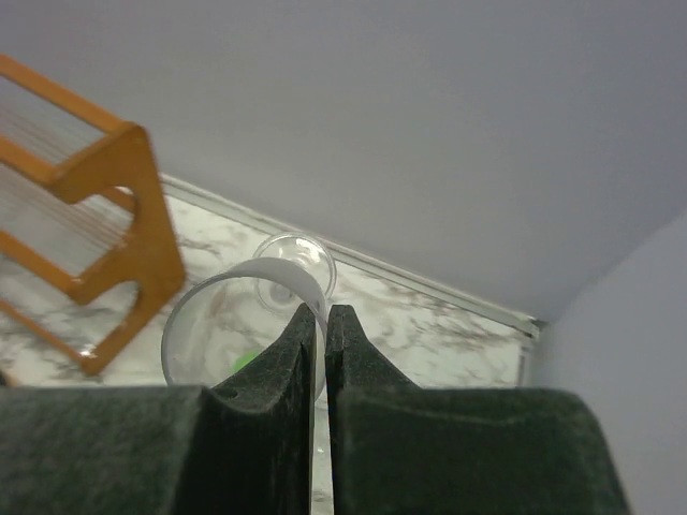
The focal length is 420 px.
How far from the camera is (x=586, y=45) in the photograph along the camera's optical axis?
399 millimetres

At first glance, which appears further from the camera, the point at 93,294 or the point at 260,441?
the point at 93,294

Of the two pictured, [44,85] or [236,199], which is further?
[236,199]

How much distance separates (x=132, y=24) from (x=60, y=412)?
2.222 ft

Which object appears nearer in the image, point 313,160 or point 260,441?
point 260,441

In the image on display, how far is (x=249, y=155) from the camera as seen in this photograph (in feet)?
2.21

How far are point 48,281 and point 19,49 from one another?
45.8cm

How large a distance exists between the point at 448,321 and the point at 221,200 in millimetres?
454

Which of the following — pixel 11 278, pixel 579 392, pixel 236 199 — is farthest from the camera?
pixel 236 199

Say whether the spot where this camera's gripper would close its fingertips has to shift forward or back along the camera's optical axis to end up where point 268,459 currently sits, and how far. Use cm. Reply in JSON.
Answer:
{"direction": "back", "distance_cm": 9.6}

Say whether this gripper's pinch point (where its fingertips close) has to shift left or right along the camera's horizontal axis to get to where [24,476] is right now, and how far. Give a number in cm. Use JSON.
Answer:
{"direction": "left", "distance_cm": 1.7}

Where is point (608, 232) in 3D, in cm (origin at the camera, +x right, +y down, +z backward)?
(34.6, -3.6, -55.2)

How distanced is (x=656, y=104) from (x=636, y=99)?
0.065ft

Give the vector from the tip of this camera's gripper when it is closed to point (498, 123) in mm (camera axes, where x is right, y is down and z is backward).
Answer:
(185, -176, -341)

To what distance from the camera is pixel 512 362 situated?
26.58 inches

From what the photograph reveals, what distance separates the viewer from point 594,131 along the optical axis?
1.505 feet

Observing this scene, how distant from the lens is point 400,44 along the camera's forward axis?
18.11 inches

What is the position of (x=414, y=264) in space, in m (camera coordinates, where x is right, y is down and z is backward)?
(0.120, 0.009, -0.735)

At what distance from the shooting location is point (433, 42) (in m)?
0.45

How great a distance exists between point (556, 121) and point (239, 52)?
39.3 cm

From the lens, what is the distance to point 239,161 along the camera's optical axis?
691 mm

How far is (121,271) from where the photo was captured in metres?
0.50

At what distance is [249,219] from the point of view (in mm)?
758

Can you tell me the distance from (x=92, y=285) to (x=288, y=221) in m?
0.36

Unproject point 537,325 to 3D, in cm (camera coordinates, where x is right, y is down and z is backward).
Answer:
(33.6, 11.6, -73.8)

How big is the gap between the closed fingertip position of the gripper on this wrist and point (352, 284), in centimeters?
56.2

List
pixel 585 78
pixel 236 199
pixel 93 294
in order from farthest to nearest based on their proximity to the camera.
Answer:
pixel 236 199 > pixel 93 294 > pixel 585 78
